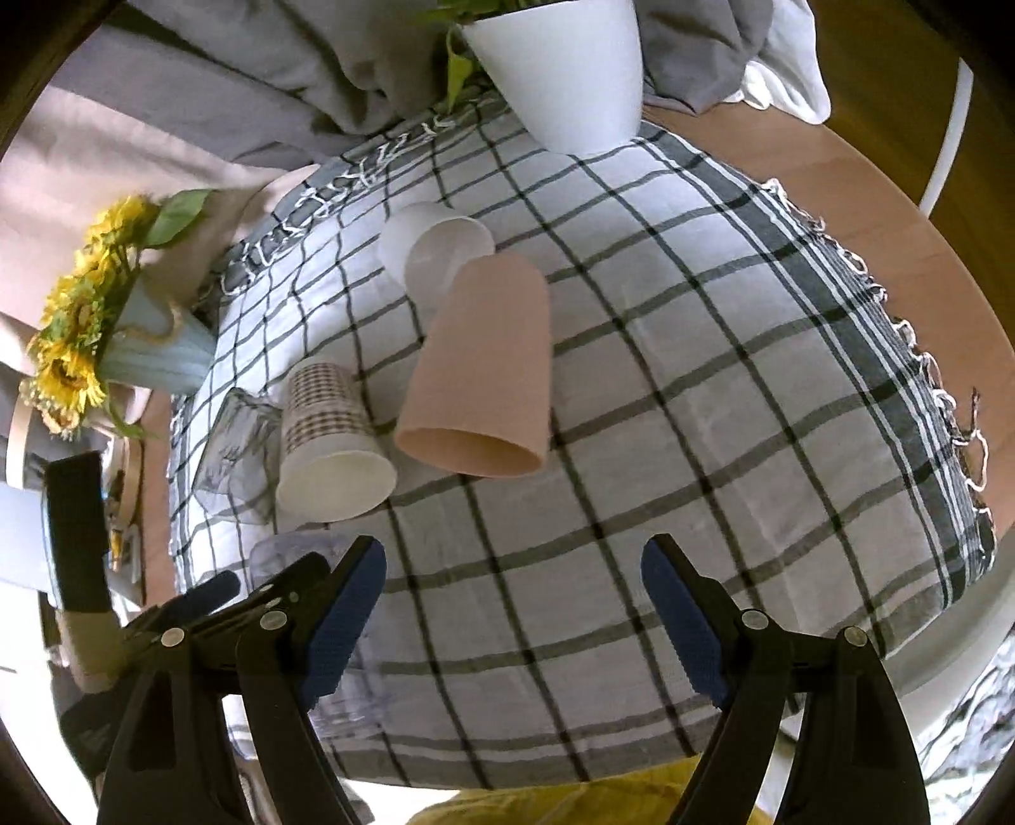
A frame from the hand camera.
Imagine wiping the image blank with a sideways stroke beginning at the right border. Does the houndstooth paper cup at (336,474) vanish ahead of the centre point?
no
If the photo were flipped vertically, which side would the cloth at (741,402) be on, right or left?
right
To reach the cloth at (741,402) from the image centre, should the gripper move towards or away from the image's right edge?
towards
